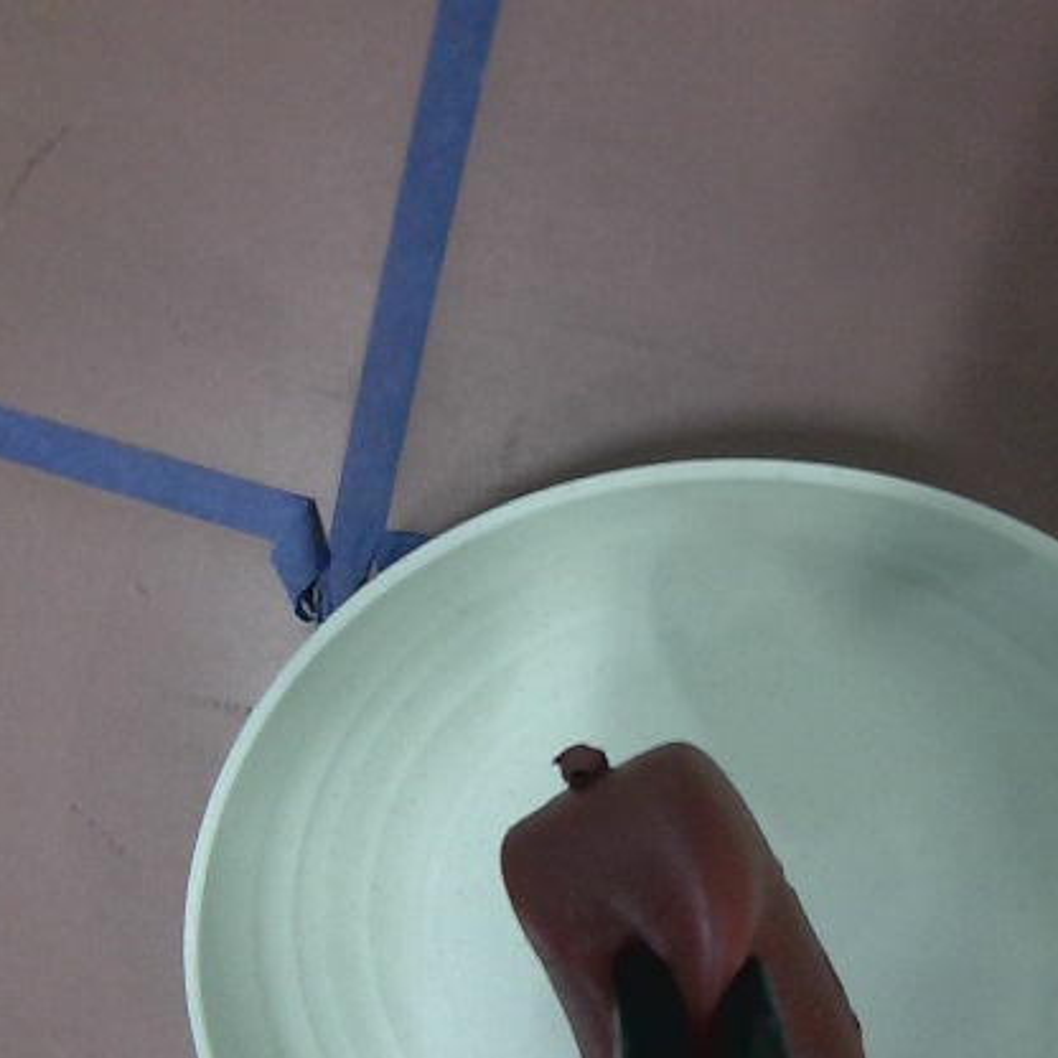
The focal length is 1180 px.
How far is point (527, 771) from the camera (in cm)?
22.3
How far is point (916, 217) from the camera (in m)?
0.196
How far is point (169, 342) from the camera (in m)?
0.215
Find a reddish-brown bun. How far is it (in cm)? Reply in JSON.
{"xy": [654, 893], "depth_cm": 15.2}
